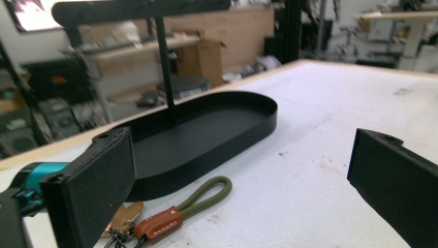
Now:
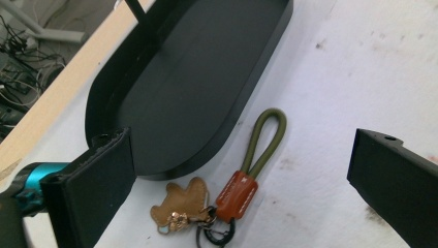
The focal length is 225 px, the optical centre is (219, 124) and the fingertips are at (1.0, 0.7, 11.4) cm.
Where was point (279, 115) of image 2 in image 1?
[227, 182]
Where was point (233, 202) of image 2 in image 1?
[152, 224]
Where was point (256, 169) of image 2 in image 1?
[187, 210]
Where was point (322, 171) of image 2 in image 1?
[241, 233]
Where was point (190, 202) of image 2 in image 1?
[122, 216]
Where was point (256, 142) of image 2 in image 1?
[200, 194]
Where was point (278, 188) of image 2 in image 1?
[198, 234]
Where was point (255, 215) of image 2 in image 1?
out of view
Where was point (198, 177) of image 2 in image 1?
[142, 202]
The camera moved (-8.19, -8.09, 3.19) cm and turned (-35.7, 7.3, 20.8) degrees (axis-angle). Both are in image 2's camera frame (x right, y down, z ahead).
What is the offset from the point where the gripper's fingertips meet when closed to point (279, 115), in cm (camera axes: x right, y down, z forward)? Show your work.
In image 1: (227, 182)
Lens distortion: small
Corrected for the turn = (227, 182) rotated by (35.7, -7.3, -20.8) degrees = (192, 38)
Parallax in x = 192 − 279 = -87 px
Pixels from centre = 192 − 219 = -27 px
Depth = (focal length × move right − pixels from centre × move ahead) / parallax = (225 × (-8.19) − (-27) × 3.19) / (-87) = (-1842.75 − (-86.13)) / (-87) = -1756.62 / (-87) = 20.2 cm
Right of the camera = (x − centre x) × depth / focal length = (279 − 219) × 20.2 / 225 = 5.4 cm
Down from the camera = (y − centre y) × depth / focal length = (115 − 124) × 20.2 / 225 = -0.8 cm
Offset = (right, down, depth) − fingertips = (5.4, -0.8, 20.2) − (1.0, 0.7, 11.4) = (4.4, -1.5, 8.8) cm
If I closed now, would that point be between the fingertips? no
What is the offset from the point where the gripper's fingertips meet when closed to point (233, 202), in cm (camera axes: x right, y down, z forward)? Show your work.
In image 1: (152, 224)
Lens distortion: small
Corrected for the turn = (152, 224) rotated by (35.7, -7.3, -20.8) degrees = (141, 102)
Parallax in y = 102 − 202 = -100 px
Pixels from centre = 102 − 124 = -22 px
Depth = (focal length × move down − pixels from centre × move ahead) / parallax = (225 × (-8.09) − (-22) × 3.19) / (-100) = (-1820.25 − (-70.18)) / (-100) = -1750.07 / (-100) = 17.5 cm
Right of the camera = (x − centre x) × depth / focal length = (233 − 219) × 17.5 / 225 = 1.1 cm
Down from the camera = (y − centre y) × depth / focal length = (202 − 124) × 17.5 / 225 = 6.1 cm
Offset = (right, down, depth) − fingertips = (1.1, 6.1, 17.5) − (1.0, 0.7, 11.4) = (0.1, 5.4, 6.1) cm
If I closed now, would that point be between the fingertips? no
